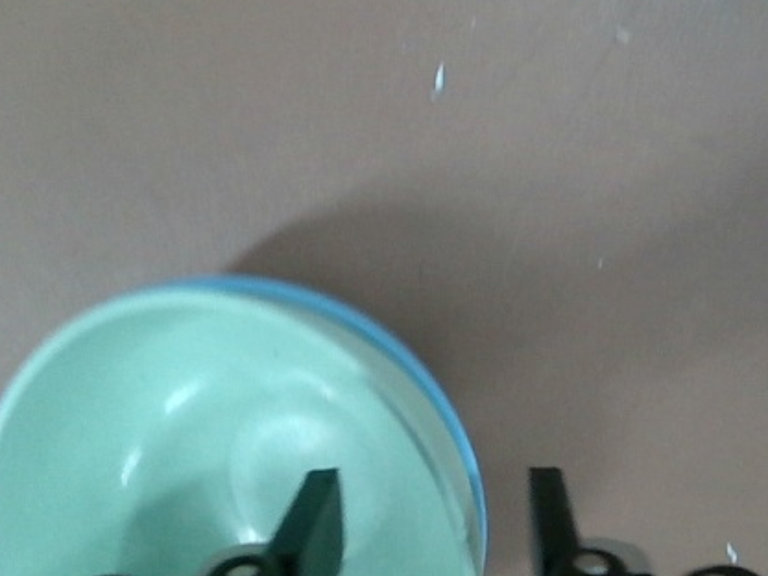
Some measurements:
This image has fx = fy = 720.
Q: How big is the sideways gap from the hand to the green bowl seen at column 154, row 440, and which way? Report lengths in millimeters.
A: left 84
